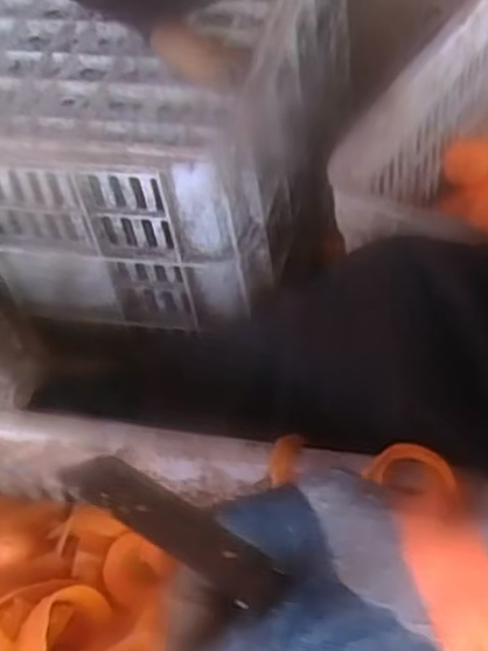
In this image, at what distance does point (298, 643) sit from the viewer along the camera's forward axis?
8.80 inches

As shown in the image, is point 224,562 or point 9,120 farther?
point 9,120

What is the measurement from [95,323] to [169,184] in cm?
18.9

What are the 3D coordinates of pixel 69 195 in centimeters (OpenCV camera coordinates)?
(-13.0, -9.6, 65.7)

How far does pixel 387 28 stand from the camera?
1.265m

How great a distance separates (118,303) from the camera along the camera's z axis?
726 mm

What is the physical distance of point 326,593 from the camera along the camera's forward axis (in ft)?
0.743

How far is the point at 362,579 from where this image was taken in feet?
0.737

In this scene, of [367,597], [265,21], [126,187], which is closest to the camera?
[367,597]

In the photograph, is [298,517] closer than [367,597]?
No

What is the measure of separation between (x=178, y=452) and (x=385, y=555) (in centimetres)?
22.6

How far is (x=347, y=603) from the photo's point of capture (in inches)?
8.73

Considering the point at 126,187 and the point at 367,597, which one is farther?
the point at 126,187

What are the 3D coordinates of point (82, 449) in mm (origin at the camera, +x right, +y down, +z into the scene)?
(-88, 70, 457)

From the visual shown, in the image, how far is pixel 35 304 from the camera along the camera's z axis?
30.09 inches

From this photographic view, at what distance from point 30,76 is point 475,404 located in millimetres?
457

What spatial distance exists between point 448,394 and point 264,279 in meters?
0.310

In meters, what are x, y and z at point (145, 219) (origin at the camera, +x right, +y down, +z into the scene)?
(-0.073, -0.079, 0.649)

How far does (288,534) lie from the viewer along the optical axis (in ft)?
0.814

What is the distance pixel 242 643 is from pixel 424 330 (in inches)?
9.26

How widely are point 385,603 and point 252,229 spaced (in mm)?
470

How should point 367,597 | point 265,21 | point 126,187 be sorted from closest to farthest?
point 367,597 → point 126,187 → point 265,21

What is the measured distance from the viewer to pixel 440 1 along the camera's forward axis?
127.2 cm
